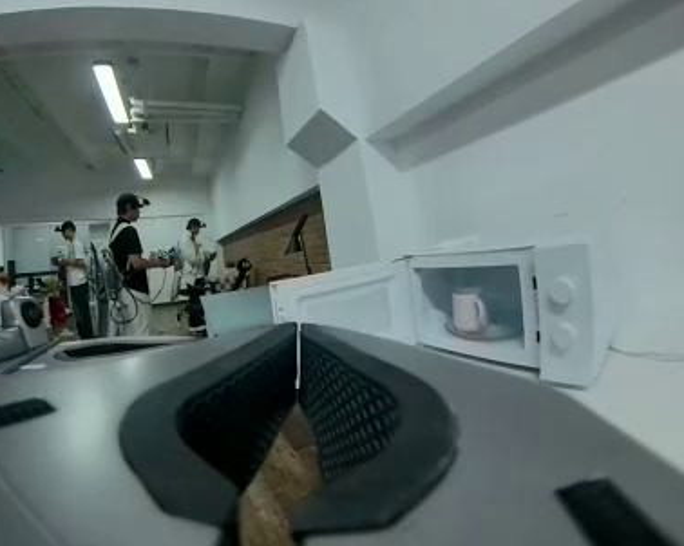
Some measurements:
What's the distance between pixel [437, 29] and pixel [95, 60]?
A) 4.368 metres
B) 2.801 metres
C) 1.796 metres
B
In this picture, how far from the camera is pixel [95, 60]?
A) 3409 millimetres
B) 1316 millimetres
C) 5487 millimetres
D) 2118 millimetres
B
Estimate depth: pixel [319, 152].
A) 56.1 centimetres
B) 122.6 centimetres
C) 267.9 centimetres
B
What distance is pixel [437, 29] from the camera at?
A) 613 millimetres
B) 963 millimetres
A
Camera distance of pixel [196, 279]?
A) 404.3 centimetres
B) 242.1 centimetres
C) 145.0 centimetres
A
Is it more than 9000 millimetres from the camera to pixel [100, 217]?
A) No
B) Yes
A
